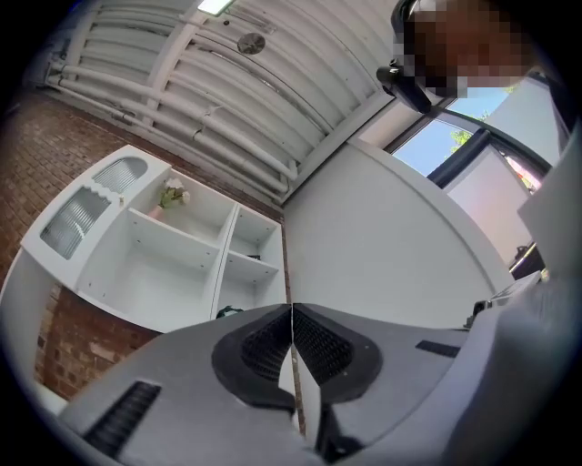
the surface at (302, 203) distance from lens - 57.1 in
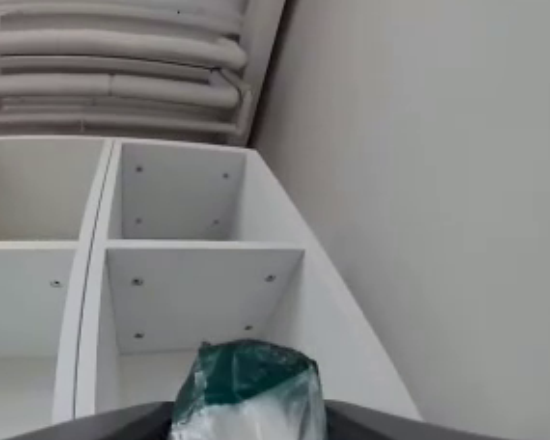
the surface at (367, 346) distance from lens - 11.6 in
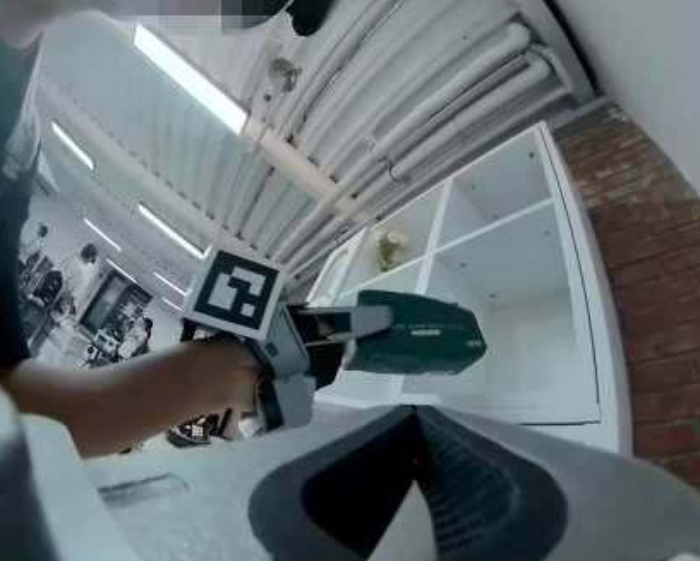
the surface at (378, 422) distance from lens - 3.7 in
